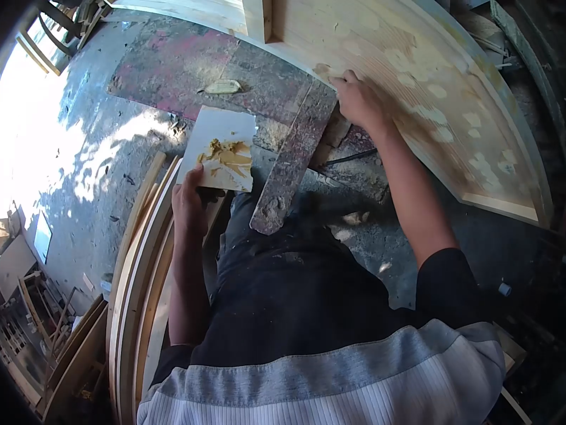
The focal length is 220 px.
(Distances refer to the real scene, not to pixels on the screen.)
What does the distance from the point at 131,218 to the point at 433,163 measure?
1497 millimetres

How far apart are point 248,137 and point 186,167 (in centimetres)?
13.0

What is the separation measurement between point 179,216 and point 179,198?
30 mm

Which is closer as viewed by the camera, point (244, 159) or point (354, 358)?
point (354, 358)

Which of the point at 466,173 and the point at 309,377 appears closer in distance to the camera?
the point at 309,377

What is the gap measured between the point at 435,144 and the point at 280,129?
0.44 m

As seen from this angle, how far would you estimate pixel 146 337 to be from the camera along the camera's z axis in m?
0.82

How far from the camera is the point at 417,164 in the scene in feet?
1.05

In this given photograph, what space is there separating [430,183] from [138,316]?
1319 millimetres

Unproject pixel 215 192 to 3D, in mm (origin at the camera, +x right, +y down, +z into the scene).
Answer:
(-118, -35, 369)

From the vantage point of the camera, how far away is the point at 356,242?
5.011 feet

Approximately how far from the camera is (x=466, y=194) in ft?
1.75

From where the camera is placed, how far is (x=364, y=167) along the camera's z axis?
61.6 centimetres

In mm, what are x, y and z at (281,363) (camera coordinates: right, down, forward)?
(-4, 137, 164)

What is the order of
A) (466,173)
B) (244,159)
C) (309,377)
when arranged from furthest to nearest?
(466,173) > (244,159) > (309,377)

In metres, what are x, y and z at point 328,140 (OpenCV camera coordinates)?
(0.127, -0.207, 0.588)

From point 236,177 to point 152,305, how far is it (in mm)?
945

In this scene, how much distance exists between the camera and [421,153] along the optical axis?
1.804 feet

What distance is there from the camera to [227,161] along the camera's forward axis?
0.38 meters

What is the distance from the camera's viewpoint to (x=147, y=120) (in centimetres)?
110.1

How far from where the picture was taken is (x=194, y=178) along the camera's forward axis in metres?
0.33

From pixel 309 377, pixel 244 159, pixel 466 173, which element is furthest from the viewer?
pixel 466 173
